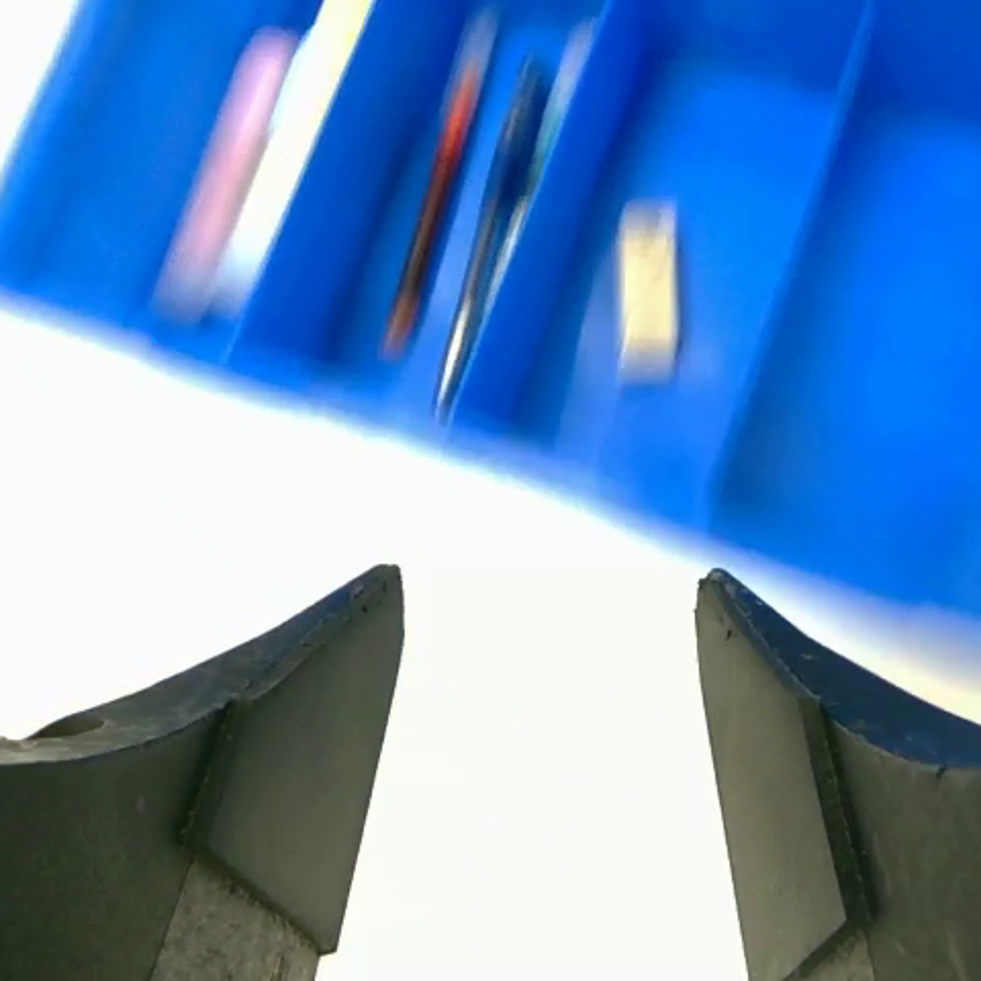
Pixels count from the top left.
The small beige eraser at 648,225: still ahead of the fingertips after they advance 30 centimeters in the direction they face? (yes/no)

no

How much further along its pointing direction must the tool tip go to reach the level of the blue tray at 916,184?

approximately 19.8 centimeters

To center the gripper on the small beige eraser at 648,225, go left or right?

right

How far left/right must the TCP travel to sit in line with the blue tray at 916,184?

right by 13.2 centimeters

